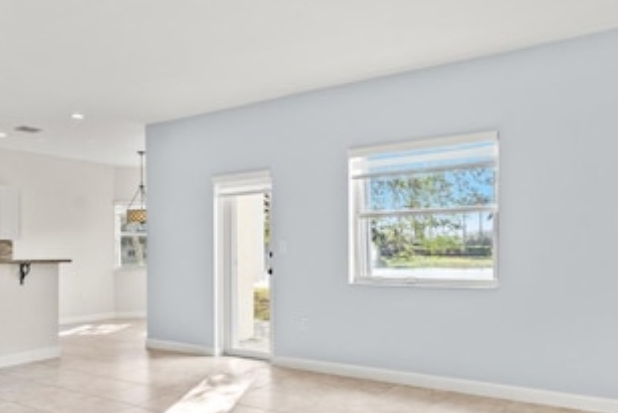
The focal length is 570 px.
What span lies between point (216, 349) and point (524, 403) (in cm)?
317

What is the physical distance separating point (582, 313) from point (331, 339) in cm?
213

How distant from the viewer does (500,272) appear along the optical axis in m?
4.43

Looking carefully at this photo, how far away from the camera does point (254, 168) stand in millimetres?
5840

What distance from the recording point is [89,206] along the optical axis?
914 centimetres

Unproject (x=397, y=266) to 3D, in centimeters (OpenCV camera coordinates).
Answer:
(77, 54, 504)

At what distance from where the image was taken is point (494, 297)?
4443 mm

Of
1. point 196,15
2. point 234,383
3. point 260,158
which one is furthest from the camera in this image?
point 260,158

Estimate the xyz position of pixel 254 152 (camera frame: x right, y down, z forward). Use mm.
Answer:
(-575, -547, 5866)

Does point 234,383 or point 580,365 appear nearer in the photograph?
point 580,365

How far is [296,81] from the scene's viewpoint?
17.1 feet

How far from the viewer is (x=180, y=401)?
424 centimetres

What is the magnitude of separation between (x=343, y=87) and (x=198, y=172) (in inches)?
76.5

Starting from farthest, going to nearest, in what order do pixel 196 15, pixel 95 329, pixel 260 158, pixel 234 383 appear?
pixel 95 329 > pixel 260 158 > pixel 234 383 > pixel 196 15

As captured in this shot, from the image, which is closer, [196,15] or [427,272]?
[196,15]

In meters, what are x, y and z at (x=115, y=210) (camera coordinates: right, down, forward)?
(-3.34, 0.08, 9.58)

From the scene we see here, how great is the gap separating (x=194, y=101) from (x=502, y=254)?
331cm

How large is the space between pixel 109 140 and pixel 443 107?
474cm

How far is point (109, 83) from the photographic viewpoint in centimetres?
513

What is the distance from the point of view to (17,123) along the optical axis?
21.8 feet

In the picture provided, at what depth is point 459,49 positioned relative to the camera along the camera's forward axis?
4458 mm

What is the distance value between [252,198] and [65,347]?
2.89 meters

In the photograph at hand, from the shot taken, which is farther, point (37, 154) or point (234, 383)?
point (37, 154)
